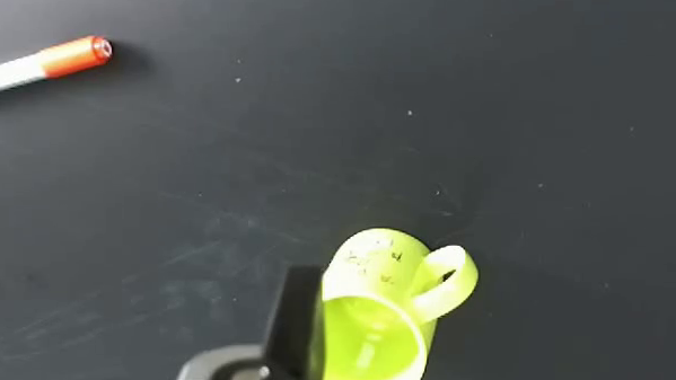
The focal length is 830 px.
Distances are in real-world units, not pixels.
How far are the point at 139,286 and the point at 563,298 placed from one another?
328 mm

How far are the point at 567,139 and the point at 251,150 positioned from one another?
220mm

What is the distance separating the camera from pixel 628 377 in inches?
23.07

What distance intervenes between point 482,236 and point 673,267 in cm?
13.1

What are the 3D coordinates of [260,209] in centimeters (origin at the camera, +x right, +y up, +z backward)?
(-5.6, -1.4, -61.1)

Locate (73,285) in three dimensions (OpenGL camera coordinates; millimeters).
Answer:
(-211, -77, -680)

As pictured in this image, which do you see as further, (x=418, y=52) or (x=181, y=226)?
(x=181, y=226)

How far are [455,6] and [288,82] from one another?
0.412 feet

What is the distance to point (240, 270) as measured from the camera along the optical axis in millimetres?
635

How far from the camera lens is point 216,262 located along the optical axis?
63.8 centimetres

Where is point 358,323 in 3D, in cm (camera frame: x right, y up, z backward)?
(1.5, -9.8, -60.6)

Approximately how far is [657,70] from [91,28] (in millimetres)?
380

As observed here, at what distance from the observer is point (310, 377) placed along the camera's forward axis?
131 mm

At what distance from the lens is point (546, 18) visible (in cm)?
50.7

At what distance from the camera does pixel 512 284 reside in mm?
581

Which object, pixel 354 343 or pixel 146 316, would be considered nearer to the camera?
pixel 354 343

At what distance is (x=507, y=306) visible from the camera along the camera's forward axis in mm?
589

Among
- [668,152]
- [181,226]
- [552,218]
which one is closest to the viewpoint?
[668,152]

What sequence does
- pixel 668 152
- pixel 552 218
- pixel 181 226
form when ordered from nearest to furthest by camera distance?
1. pixel 668 152
2. pixel 552 218
3. pixel 181 226

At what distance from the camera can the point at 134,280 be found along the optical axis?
0.66 meters

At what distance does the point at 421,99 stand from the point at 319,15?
86 mm

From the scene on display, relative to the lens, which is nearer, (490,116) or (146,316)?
(490,116)

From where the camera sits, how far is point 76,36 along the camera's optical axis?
1.956ft
